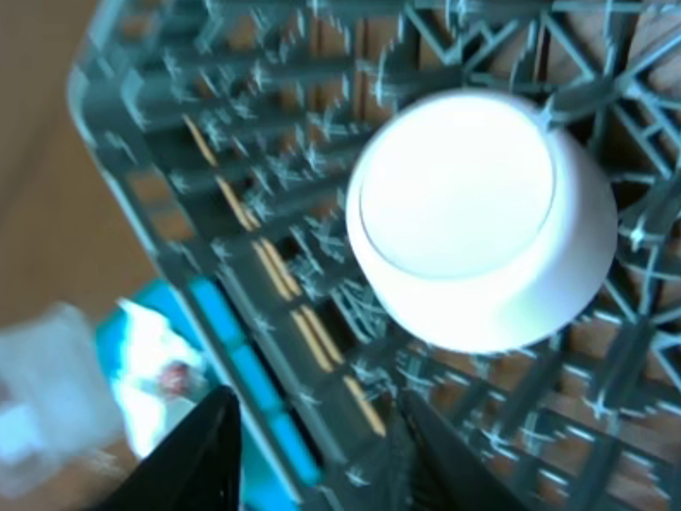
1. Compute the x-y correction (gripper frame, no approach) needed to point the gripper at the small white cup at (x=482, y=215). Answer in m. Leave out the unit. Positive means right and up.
[0.070, -0.027]
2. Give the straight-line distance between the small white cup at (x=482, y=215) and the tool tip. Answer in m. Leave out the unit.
0.158
